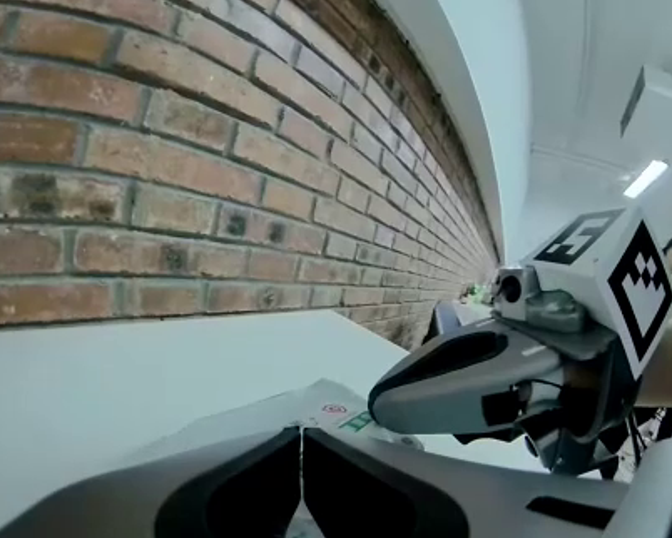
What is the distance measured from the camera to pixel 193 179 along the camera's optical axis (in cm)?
29.7

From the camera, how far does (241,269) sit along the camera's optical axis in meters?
0.40

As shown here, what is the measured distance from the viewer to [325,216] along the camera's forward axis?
20.39 inches

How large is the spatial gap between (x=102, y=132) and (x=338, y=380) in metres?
0.42

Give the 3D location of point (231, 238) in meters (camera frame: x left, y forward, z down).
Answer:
(0.157, 0.366, -0.050)

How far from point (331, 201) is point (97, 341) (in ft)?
1.52

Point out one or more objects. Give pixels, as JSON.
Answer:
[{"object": "pack", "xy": [331, 416]}]

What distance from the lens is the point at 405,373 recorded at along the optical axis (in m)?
0.15

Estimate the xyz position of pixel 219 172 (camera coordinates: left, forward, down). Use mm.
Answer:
(156, 324, -138)

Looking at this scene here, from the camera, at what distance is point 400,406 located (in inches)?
4.89

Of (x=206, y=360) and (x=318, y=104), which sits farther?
(x=318, y=104)

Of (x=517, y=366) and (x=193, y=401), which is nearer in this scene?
(x=517, y=366)

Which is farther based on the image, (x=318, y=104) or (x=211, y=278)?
(x=318, y=104)

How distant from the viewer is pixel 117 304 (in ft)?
0.82

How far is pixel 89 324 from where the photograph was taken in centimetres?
22.3

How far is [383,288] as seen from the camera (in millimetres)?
839

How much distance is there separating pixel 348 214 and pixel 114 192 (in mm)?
449

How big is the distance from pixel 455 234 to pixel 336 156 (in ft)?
3.56
